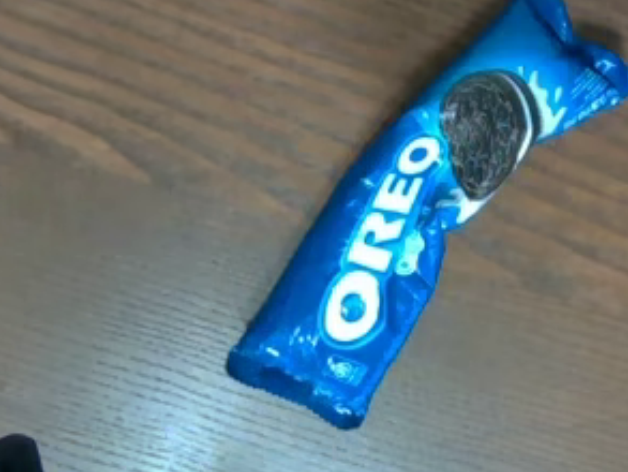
Q1. Give me the range from the camera to the surface at (513, 400). Give it in cm.
A1. Maybe 29 cm.

Q2. Does the surface at (562, 415) lie beyond 14 cm of the camera? True or false?
A2. true

Q3. How far does the surface at (146, 226) lie from the point of view of this shot (cm)?
A3. It's about 30 cm away.

Q4. Not the pixel distance, the real one: how far is the surface at (320, 357) from the surface at (562, 415) (cm)?
A4. Approximately 11 cm.

